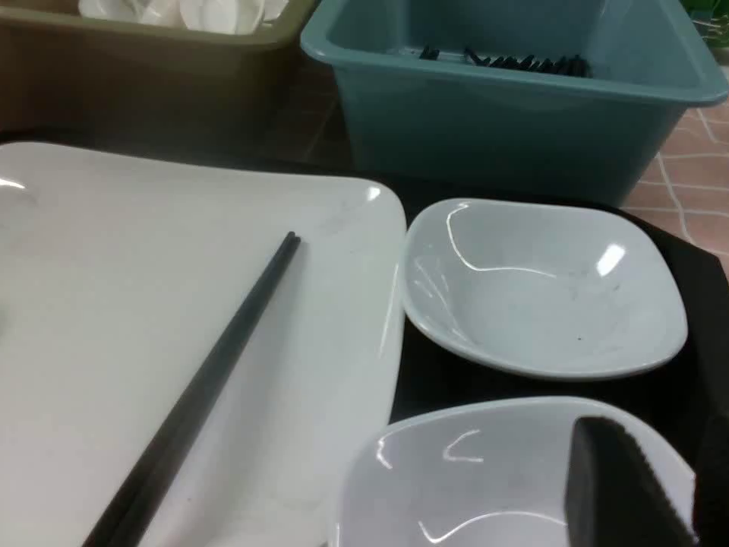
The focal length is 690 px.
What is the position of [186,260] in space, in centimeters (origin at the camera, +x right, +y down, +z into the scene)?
(-9.0, -0.6, 35.8)

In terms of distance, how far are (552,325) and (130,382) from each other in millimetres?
193

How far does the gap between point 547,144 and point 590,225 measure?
0.181ft

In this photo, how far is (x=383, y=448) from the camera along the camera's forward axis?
235 mm

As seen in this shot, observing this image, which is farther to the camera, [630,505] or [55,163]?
[55,163]

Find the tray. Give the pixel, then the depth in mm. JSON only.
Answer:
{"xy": [717, 305], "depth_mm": 309}

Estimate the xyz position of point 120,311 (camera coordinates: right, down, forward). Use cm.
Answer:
(-11.2, 1.8, 32.8)

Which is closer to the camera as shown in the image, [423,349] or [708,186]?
[423,349]

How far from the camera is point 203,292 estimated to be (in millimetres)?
339

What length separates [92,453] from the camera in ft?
0.870

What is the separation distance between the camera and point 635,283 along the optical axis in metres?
0.337

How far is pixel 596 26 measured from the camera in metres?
0.580

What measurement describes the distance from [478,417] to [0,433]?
18.1cm

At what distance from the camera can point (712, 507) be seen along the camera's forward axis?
9.8 cm

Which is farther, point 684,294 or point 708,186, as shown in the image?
point 708,186

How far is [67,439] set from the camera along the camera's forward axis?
27.0 centimetres

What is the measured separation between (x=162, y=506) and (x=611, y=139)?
289 millimetres

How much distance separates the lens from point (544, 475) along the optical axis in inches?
9.91
